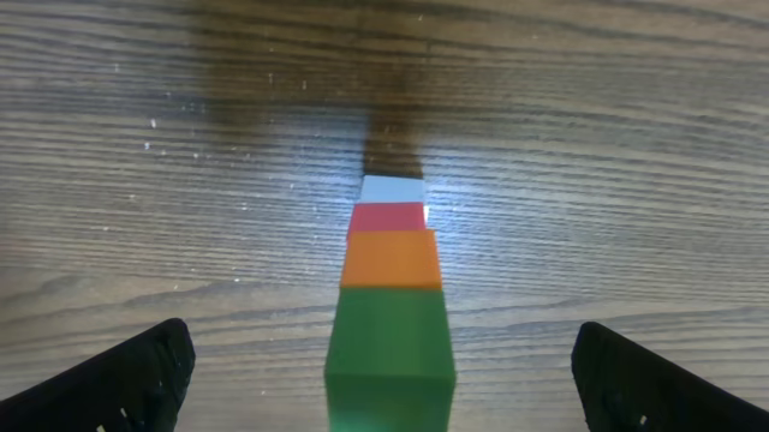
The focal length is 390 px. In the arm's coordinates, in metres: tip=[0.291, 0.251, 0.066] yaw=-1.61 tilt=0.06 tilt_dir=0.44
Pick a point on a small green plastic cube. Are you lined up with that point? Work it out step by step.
Small green plastic cube: pixel (391, 342)
Spot straight below the gripper: (384, 340)
Offset right in the image ≈ 0.003 m
Offset up in the image ≈ 0.011 m
Image right, in the arm's axes = (cos(yaw), sin(yaw)) = (cos(-1.61), sin(-1.61)) = (-0.039, -0.999)
Image up, in the arm's axes = (-sin(yaw), cos(yaw)) = (0.999, -0.039)
Move = offset right × image right + offset up × image up = 0.003 × (-0.039, -0.999) + 0.011 × (0.999, -0.039) = (0.011, -0.003) m
New position = tip + move = (0.291, 0.251) + (0.011, -0.003) = (0.302, 0.248) m
Distance to move = √(0.011² + (-0.003)²) = 0.011 m
Lined up (within 0.02 m)? 0.011 < 0.02, so yes
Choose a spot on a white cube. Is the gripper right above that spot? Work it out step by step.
White cube: pixel (393, 190)
Spot straight below the gripper: (384, 340)
Offset right in the image ≈ 0.000 m
Offset up in the image ≈ 0.013 m
Image right, in the arm's axes = (cos(yaw), sin(yaw)) = (cos(-1.61), sin(-1.61)) = (-0.039, -0.999)
Image up, in the arm's axes = (-sin(yaw), cos(yaw)) = (0.999, -0.039)
Move = offset right × image right + offset up × image up = 0.000 × (-0.039, -0.999) + 0.013 × (0.999, -0.039) = (0.013, -0.001) m
New position = tip + move = (0.291, 0.251) + (0.013, -0.001) = (0.304, 0.250) m
Distance to move = √(0.013² + (-0.001)²) = 0.013 m
Lined up (within 0.02 m)? 0.013 < 0.02, so yes
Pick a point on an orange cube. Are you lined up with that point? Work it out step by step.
Orange cube: pixel (391, 259)
Spot straight below the gripper: (384, 340)
Offset right in the image ≈ 0.001 m
Offset up in the image ≈ 0.015 m
Image right, in the arm's axes = (cos(yaw), sin(yaw)) = (cos(-1.61), sin(-1.61)) = (-0.039, -0.999)
Image up, in the arm's axes = (-sin(yaw), cos(yaw)) = (0.999, -0.039)
Move = offset right × image right + offset up × image up = 0.001 × (-0.039, -0.999) + 0.015 × (0.999, -0.039) = (0.015, -0.002) m
New position = tip + move = (0.291, 0.251) + (0.015, -0.002) = (0.306, 0.249) m
Distance to move = √(0.015² + (-0.002)²) = 0.015 m
Lined up (within 0.02 m)? 0.015 < 0.02, so yes
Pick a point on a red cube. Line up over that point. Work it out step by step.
Red cube: pixel (389, 216)
Spot straight below the gripper: (384, 340)
Offset right in the image ≈ 0.000 m
Offset up in the image ≈ 0.017 m
Image right, in the arm's axes = (cos(yaw), sin(yaw)) = (cos(-1.61), sin(-1.61)) = (-0.039, -0.999)
Image up, in the arm's axes = (-sin(yaw), cos(yaw)) = (0.999, -0.039)
Move = offset right × image right + offset up × image up = 0.000 × (-0.039, -0.999) + 0.017 × (0.999, -0.039) = (0.017, -0.001) m
New position = tip + move = (0.291, 0.251) + (0.017, -0.001) = (0.308, 0.250) m
Distance to move = √(0.017² + (-0.001)²) = 0.017 m
Lined up before the move (within 0.02 m)? 0.017 < 0.02, so yes
